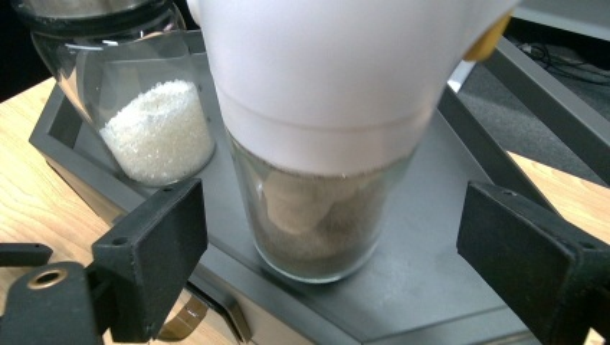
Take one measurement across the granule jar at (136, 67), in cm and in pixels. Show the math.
Physical size ≈ 6.5 cm
Edges: (72, 104), (184, 41)
Apparent size = √((184 - 72)² + (104 - 41)²) = 129 px
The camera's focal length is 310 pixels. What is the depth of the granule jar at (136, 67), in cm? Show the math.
Depth = focal length × physical size / apparent size = 310 × 6.5 / 129 = 15.6 cm
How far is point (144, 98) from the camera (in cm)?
16.3
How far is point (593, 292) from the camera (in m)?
0.06
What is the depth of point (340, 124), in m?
0.09
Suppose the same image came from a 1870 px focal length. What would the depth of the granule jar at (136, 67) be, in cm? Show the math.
Depth = focal length × physical size / apparent size = 1870 × 6.5 / 129 = 94.2 cm
